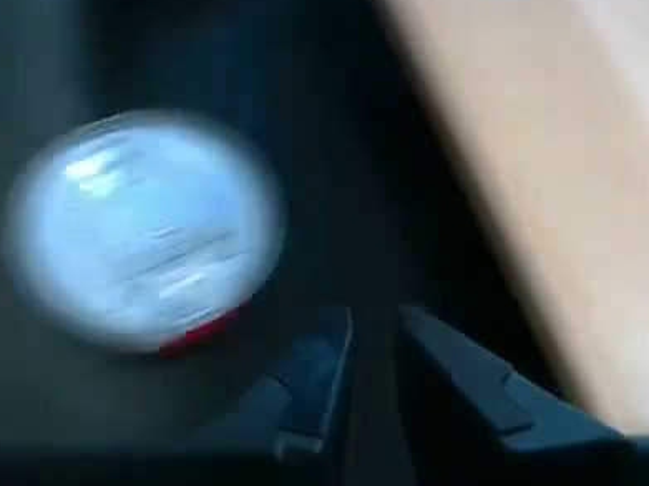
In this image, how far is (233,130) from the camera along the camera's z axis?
24.9 cm

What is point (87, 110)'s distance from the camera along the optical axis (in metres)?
0.233

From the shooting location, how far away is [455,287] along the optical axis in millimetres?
255

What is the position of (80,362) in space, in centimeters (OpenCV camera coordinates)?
(-9.1, 4.5, 20.2)

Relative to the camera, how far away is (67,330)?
0.668 ft

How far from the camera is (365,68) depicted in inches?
11.09

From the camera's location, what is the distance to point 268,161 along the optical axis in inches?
9.77

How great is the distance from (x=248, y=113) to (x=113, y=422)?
144 mm

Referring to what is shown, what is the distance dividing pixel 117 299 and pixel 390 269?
0.118 metres

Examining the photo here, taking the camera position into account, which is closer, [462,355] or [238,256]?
[462,355]

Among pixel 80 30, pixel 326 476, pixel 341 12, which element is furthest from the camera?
pixel 341 12

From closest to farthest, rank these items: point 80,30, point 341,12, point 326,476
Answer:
point 326,476, point 80,30, point 341,12

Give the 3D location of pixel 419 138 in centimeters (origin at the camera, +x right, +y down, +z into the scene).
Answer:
(4.9, -5.4, 27.7)

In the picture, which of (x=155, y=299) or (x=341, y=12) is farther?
(x=341, y=12)

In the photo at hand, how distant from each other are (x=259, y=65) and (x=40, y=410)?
0.178 metres

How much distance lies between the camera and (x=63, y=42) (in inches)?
9.48

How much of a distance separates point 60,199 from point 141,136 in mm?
43

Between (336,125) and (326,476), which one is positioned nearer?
(326,476)

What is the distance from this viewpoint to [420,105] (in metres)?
0.284

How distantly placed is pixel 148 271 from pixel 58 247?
0.036 m

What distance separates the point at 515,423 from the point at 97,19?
26.0cm

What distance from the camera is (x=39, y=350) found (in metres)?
0.199

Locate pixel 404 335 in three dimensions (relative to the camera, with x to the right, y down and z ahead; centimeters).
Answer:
(1.4, 1.6, 9.2)
